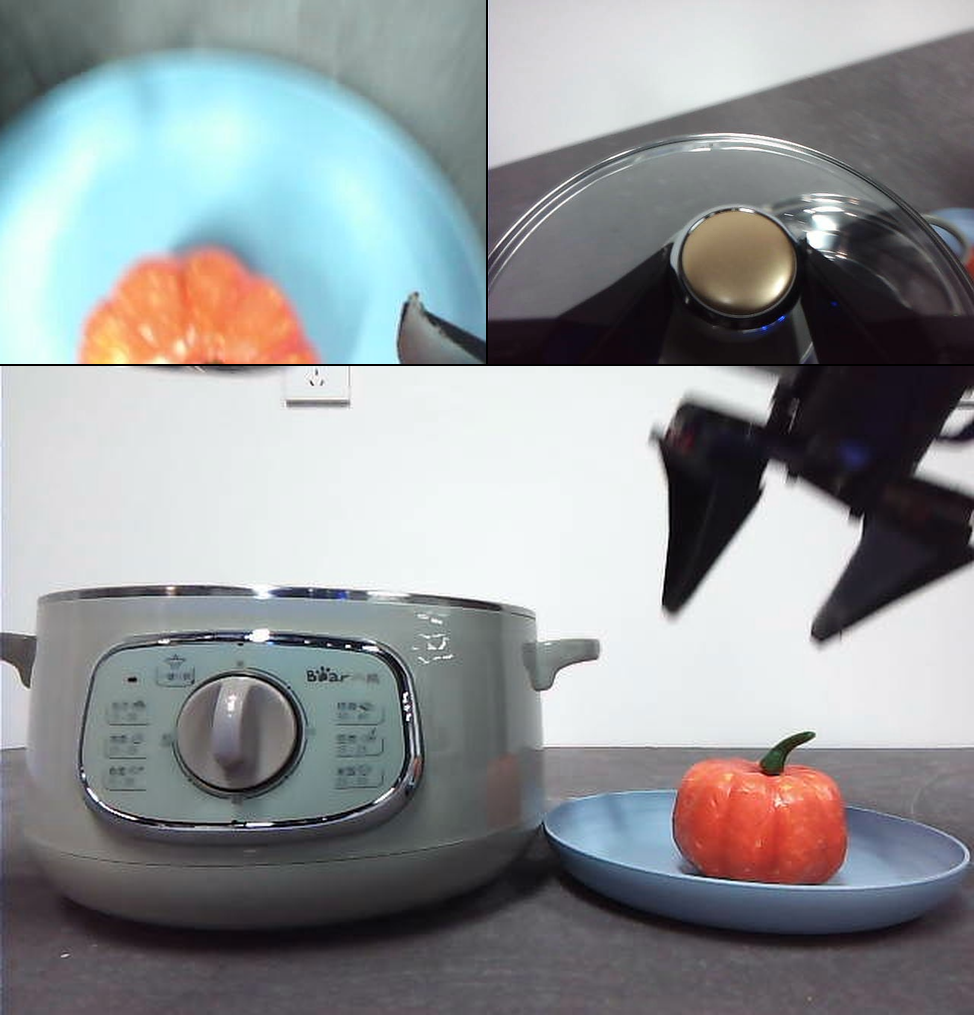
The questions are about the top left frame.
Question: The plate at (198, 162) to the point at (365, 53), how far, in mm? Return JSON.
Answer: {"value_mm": 80}

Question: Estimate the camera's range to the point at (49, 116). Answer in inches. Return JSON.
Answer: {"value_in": 9.7}

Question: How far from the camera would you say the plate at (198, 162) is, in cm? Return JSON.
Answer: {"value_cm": 26.5}

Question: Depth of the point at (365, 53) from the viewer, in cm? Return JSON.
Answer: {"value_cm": 27.7}

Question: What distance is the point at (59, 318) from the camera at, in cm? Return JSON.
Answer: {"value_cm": 25.4}

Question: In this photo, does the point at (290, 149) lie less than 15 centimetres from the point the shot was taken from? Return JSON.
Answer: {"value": false}

